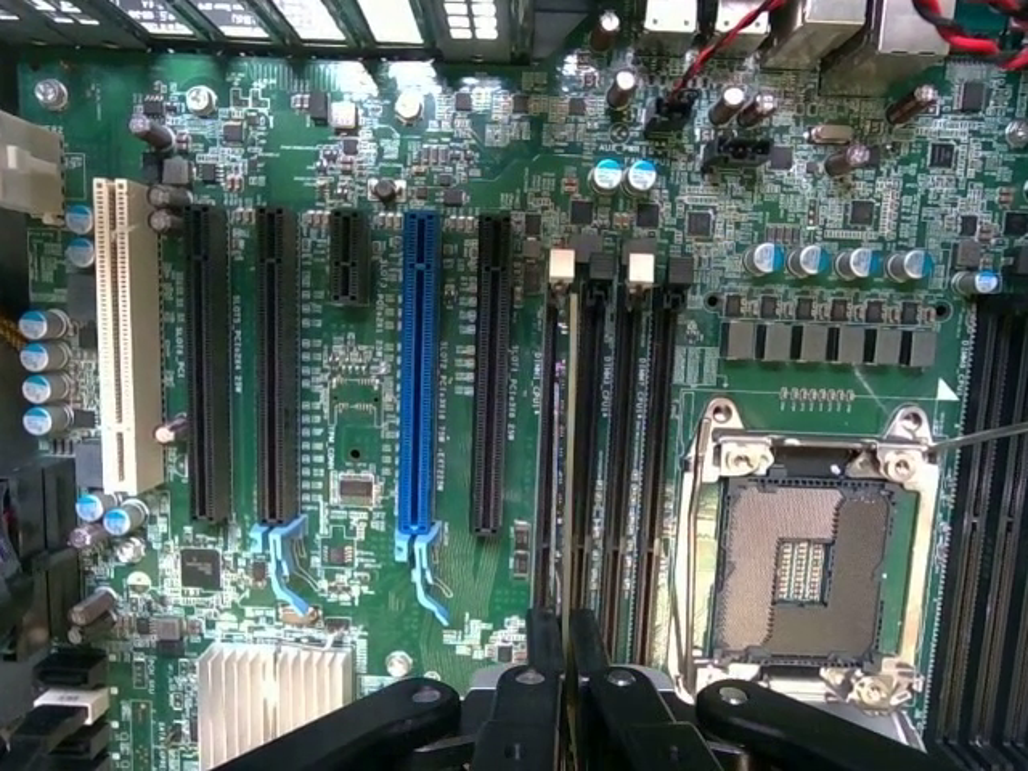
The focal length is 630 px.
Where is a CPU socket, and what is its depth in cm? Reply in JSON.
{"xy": [808, 564], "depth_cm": 19.0}
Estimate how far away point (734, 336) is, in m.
0.178
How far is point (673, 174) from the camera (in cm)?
17.9
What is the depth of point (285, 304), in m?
0.180
